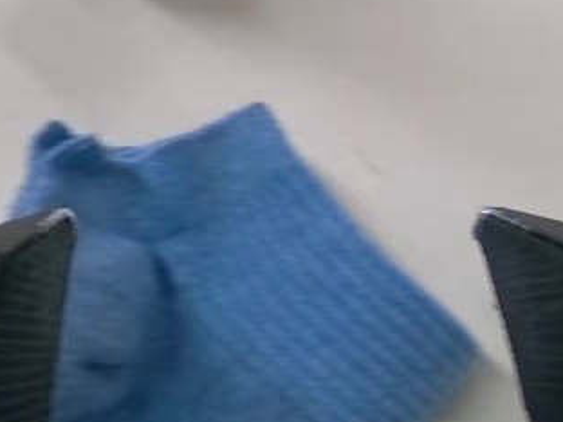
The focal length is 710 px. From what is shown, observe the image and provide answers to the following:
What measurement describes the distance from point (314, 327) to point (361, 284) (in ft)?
0.04

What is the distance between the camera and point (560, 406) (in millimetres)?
86

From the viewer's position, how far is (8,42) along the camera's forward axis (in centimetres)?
23.5

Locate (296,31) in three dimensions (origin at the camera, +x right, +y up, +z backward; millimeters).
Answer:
(4, 54, -209)

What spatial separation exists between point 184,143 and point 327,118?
40 millimetres

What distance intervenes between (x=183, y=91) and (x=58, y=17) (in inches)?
2.62

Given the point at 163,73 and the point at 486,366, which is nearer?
the point at 486,366

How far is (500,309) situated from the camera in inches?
4.12

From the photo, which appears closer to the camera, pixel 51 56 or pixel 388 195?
pixel 388 195

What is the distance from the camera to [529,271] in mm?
94

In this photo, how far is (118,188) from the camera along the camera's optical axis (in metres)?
0.17

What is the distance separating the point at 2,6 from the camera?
24.6 centimetres

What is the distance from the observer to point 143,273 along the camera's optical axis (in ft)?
0.52

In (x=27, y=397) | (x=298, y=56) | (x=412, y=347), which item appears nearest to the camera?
(x=27, y=397)

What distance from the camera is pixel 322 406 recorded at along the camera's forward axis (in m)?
0.14

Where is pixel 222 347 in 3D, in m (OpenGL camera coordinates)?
(-0.013, -0.029, -0.151)

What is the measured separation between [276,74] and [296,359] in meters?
0.09

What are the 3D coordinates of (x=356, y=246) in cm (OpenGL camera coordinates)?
(1.6, -0.7, -15.9)

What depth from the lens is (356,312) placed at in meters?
0.15

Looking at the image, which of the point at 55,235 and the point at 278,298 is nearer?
the point at 55,235

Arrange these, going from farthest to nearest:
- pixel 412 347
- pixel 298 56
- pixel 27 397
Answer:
pixel 298 56 > pixel 412 347 > pixel 27 397

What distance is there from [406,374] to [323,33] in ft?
0.35

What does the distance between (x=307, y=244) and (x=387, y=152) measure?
3.5 cm
